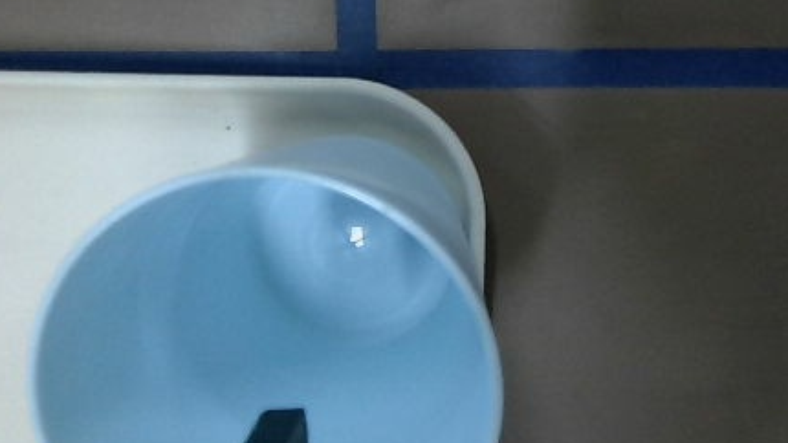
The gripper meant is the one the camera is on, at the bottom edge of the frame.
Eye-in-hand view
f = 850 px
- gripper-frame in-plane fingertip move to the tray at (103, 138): 11.4 cm left, 4.7 cm up.
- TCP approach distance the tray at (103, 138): 5.7 cm.
